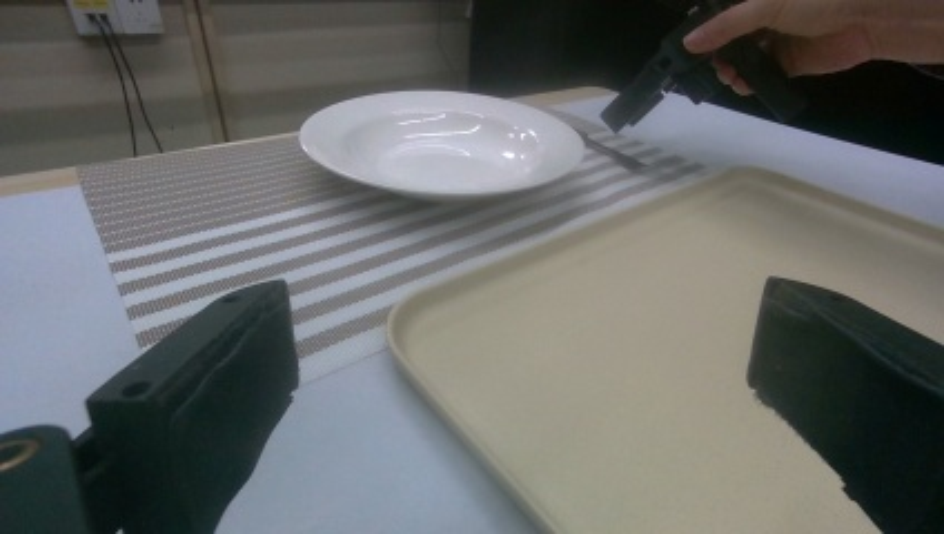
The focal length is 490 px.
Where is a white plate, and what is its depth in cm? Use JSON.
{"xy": [441, 145], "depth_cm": 42.1}
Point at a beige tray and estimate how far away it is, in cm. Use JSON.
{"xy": [571, 350], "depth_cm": 23.1}
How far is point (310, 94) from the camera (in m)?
1.498
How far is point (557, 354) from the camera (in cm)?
22.7
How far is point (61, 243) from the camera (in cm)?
27.7
